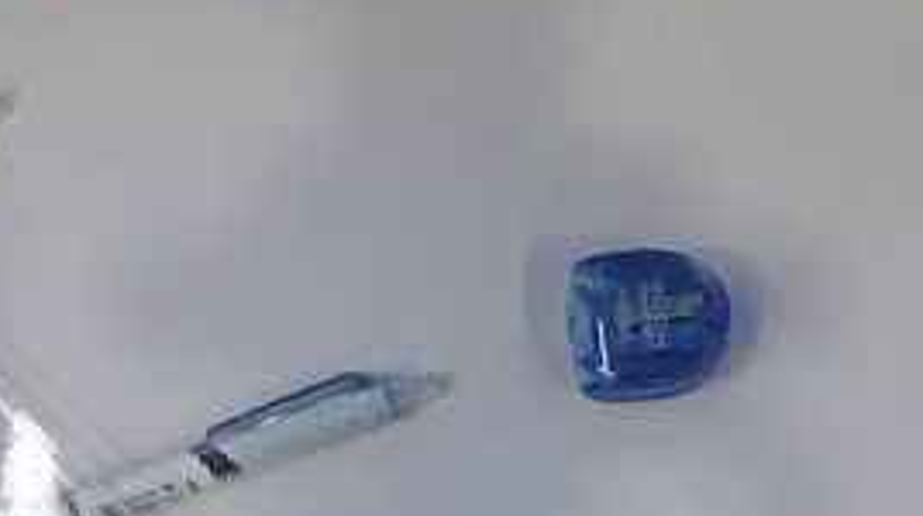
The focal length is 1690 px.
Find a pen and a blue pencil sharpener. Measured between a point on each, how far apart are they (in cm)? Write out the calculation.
Pen: at (353, 404), depth ~ 42.5 cm
Blue pencil sharpener: at (652, 318), depth ~ 41.6 cm
Difference across the image ~ 7.8 cm
Depth difference = 42.5 - 41.6 = 0.9 cm
Total distance = sqrt(difference across the image**2 + depth difference**2) = sqrt(7.8**2 + 0.9**2) = 7.9 cm
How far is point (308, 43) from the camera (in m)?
0.453
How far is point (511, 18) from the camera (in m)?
0.452
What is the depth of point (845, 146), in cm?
44.0
